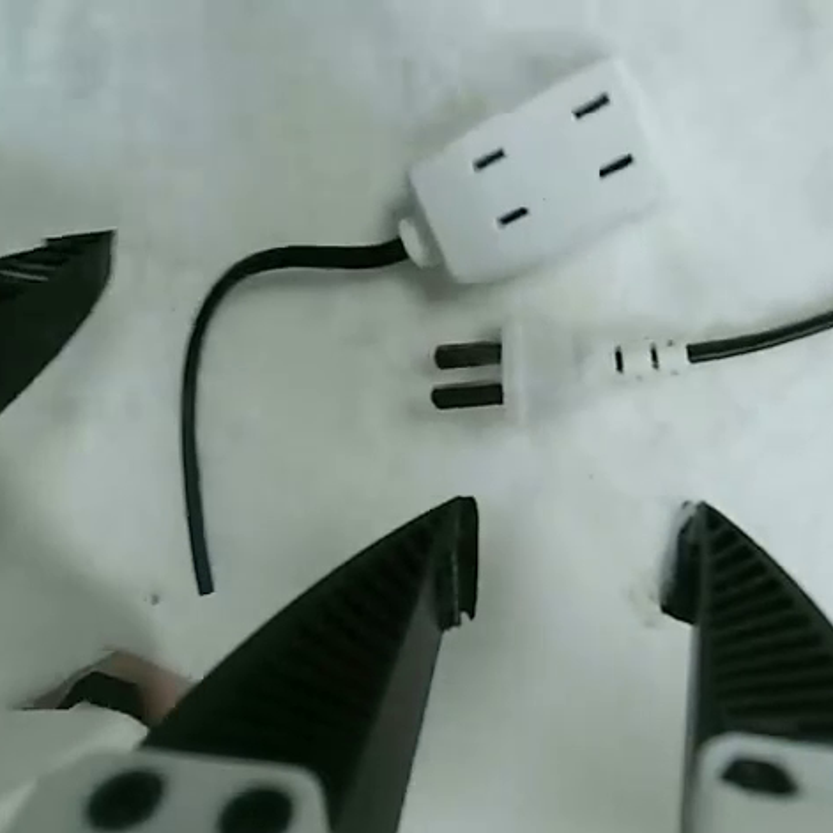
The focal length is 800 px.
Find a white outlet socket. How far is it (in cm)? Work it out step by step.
Position in the image: (533, 168)
Endpoints: (433, 237), (647, 123)
Span in pixels = sqrt((647 - 433)**2 + (237 - 123)**2) = 242 px
Physical span ~ 5.0 cm
Distance = focal length * physical span / span in pixels = 800 * 5.0 / 242 = 16.5 cm
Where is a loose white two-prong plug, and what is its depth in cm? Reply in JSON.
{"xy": [550, 363], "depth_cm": 18.4}
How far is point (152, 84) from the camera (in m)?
0.201
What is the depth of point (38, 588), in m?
0.228
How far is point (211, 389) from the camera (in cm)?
20.8
